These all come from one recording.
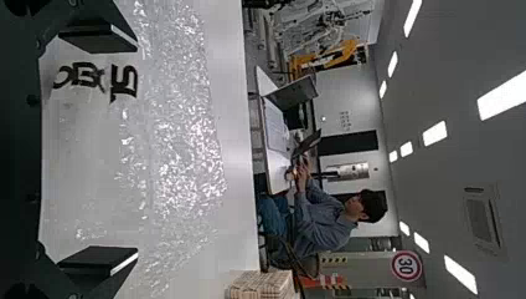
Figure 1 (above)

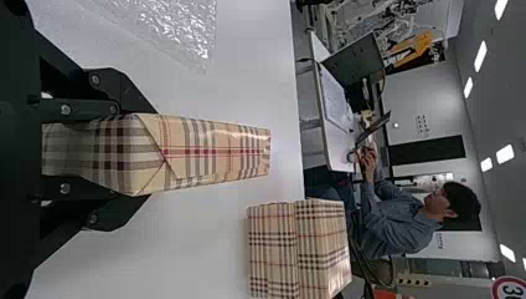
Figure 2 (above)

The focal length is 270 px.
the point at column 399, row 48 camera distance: 19.7 ft
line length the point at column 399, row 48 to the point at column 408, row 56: 0.9 ft
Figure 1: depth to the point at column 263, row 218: 6.0 ft
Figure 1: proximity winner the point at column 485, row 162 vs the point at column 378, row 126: the point at column 485, row 162
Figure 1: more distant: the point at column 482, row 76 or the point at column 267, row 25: the point at column 267, row 25
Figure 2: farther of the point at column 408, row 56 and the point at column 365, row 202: the point at column 408, row 56
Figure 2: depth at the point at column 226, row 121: 1.1 ft
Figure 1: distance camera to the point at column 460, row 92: 12.3 ft
